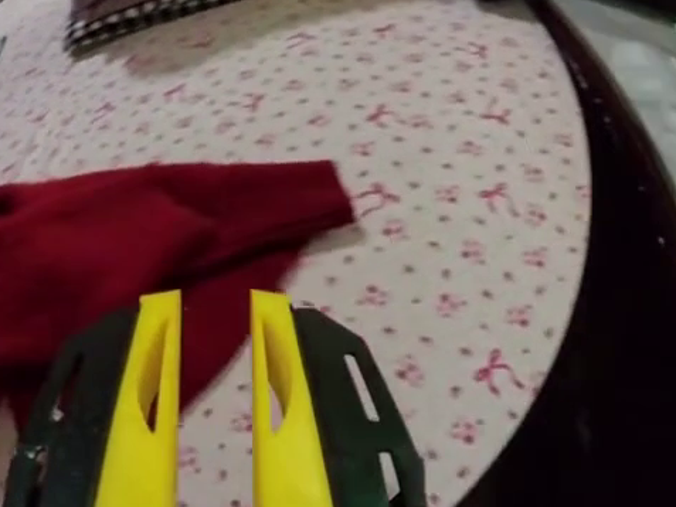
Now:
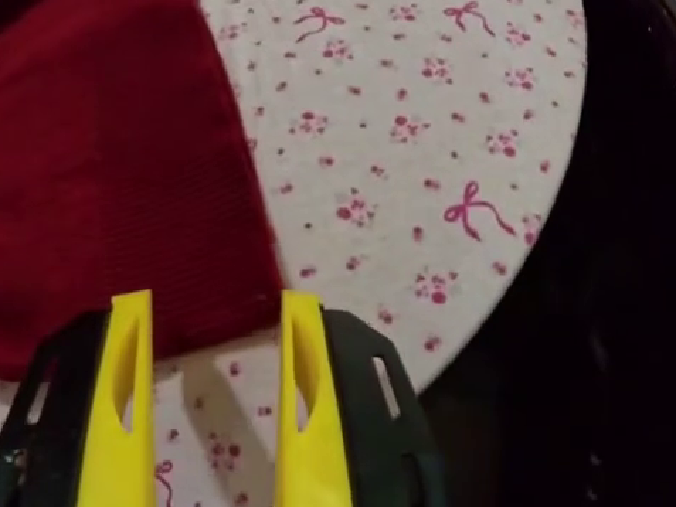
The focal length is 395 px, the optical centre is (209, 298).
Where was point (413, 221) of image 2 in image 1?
[451, 382]
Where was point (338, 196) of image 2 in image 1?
[395, 361]
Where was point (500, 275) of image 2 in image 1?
[512, 419]
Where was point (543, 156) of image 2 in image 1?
[548, 325]
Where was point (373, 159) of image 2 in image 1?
[422, 331]
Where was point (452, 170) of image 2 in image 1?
[480, 340]
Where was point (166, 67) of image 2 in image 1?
[248, 227]
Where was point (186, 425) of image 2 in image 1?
out of view
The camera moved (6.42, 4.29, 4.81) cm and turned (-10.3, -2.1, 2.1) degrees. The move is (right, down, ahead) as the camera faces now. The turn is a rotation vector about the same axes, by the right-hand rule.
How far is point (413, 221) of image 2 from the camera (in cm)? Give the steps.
Match in image 1: (451, 382)
Lens distortion: too large to triangulate
Estimated depth ≈ 16.7 cm
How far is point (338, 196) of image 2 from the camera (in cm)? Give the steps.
Match in image 1: (395, 361)
Lens distortion: too large to triangulate
Estimated depth ≈ 18.2 cm
